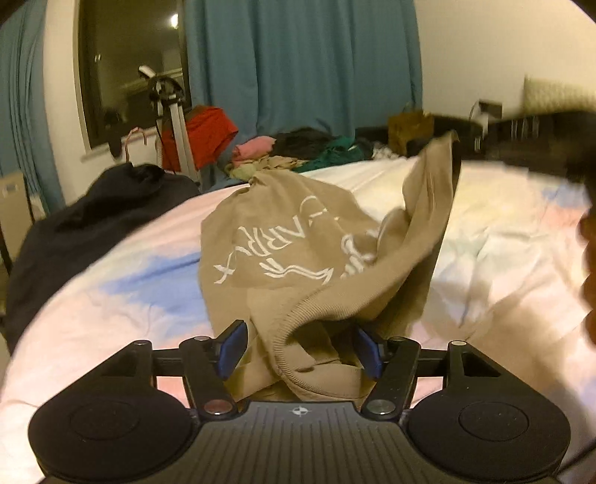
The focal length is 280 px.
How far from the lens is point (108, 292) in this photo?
1.020 ft

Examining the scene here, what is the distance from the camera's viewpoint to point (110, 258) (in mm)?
382

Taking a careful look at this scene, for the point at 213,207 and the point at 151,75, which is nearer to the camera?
the point at 213,207

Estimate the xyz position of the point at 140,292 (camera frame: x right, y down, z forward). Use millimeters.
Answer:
(-202, 41, 311)

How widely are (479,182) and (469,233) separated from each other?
0.968 feet

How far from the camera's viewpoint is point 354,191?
0.495 metres

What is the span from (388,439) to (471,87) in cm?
200.9

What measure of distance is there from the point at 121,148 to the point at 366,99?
1.565 m

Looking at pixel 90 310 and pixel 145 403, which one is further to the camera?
pixel 90 310

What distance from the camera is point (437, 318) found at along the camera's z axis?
0.234 metres

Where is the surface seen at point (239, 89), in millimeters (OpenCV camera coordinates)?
(-329, -921, 1284)

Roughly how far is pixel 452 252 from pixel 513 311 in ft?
0.422

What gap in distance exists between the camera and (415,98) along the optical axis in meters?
1.713

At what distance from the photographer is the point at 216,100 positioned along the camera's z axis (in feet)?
4.138

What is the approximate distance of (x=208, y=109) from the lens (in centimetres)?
105.1

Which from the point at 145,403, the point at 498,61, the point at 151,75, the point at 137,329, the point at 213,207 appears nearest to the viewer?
the point at 145,403

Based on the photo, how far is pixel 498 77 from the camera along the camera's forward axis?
1062 millimetres

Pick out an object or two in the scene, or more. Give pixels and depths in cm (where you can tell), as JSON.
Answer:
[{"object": "pastel-patterned bedsheet", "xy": [503, 242], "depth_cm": 33.4}, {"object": "black garment", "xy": [92, 223], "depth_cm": 40.1}, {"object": "tan printed T-shirt", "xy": [283, 245]}]
